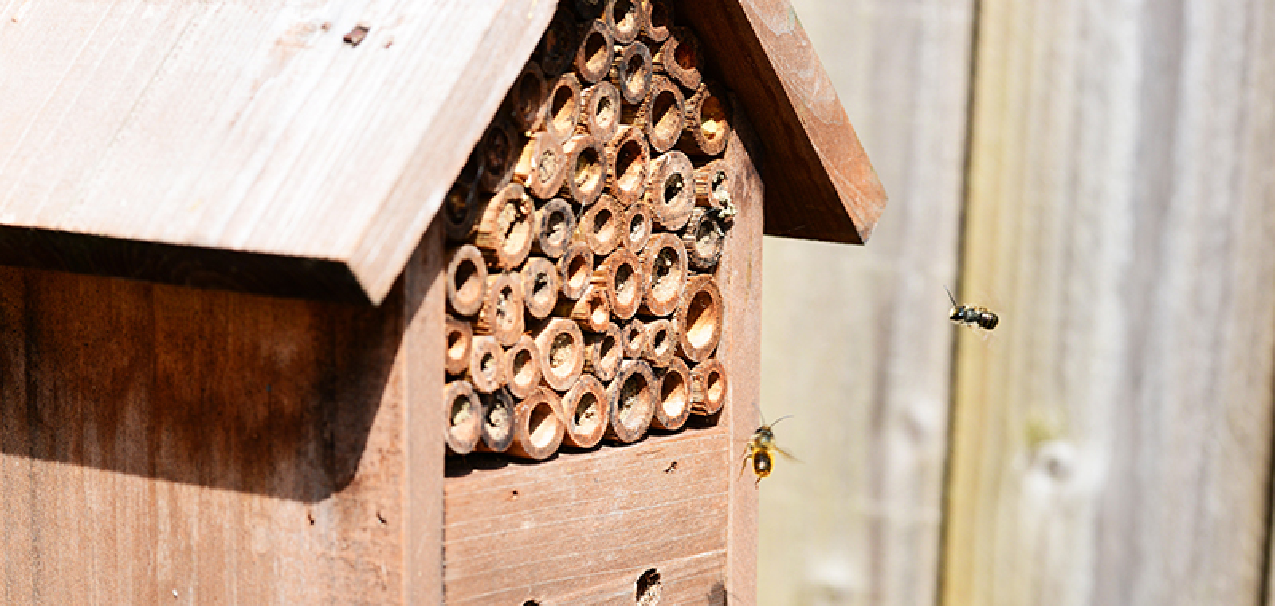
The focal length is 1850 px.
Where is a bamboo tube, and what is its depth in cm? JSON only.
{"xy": [506, 227], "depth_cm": 35.0}
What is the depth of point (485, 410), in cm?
35.4
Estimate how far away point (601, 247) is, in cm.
37.5
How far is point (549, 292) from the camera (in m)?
0.362
